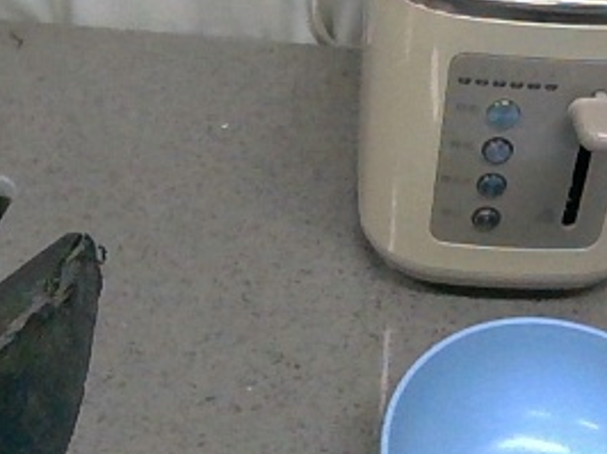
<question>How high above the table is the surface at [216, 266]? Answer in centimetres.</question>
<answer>0.0 centimetres.</answer>
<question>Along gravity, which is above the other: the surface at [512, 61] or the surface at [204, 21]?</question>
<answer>The surface at [512, 61].</answer>
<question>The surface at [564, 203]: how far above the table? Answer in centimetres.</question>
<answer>7.3 centimetres.</answer>
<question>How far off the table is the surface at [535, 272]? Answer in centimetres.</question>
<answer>2.7 centimetres.</answer>
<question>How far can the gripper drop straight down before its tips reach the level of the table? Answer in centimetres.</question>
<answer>27.6 centimetres.</answer>
